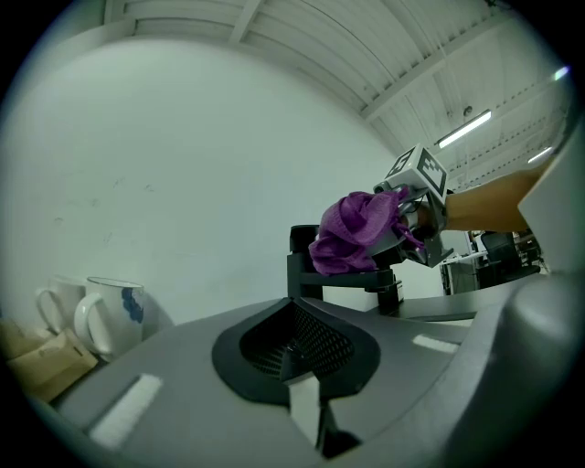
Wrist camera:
How far does the camera sit from the surface at (296,125) (cm)? A rough figure will do. Digits only. 44
am i right that the surface at (232,220) is further from camera than the surface at (311,128) no
Check whether the distance from the camera to the surface at (234,200) exceeds 11 cm. yes
